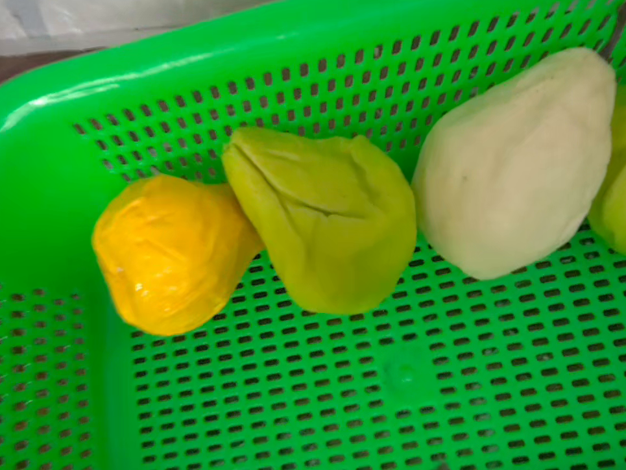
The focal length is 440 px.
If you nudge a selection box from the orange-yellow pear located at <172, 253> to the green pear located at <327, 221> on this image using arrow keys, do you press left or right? right
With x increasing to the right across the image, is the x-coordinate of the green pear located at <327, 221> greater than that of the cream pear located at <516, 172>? no
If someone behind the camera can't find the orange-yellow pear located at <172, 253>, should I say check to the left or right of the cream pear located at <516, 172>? left
